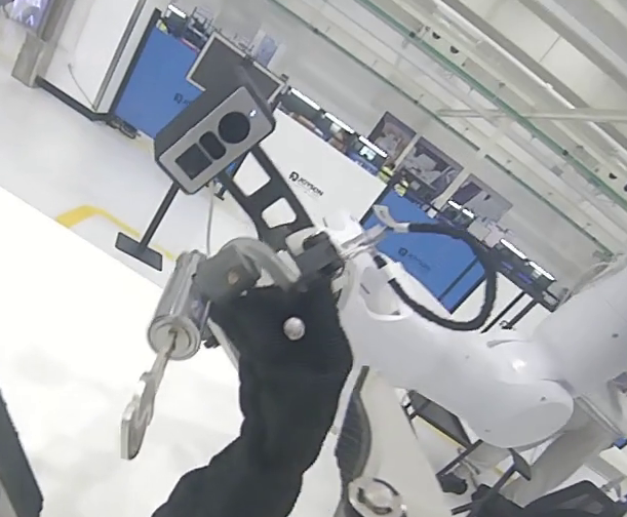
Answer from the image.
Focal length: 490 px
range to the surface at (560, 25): 465 centimetres
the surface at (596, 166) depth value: 529 centimetres
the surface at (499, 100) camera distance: 525 centimetres
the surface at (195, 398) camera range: 54 centimetres
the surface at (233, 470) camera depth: 21 centimetres
